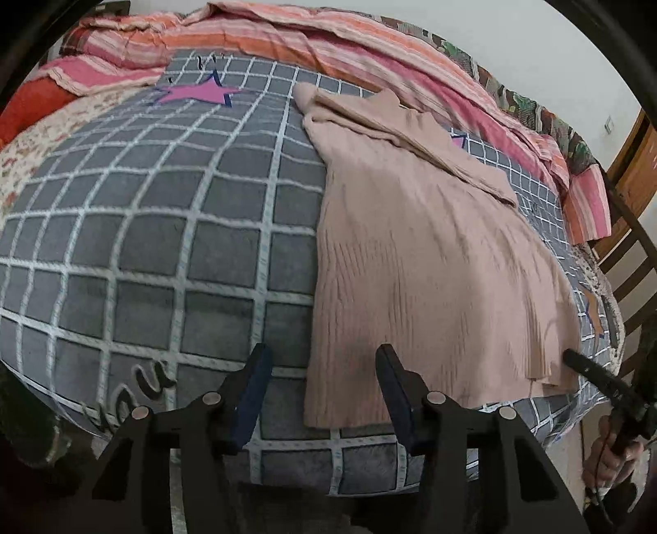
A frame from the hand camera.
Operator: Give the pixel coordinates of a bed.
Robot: (122, 229)
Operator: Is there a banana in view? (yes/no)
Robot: no
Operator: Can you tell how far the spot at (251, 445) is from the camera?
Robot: roughly 101 mm
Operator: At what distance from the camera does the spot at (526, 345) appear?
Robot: roughly 158 mm
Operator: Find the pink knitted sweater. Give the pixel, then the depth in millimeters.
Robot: (431, 255), 162 mm
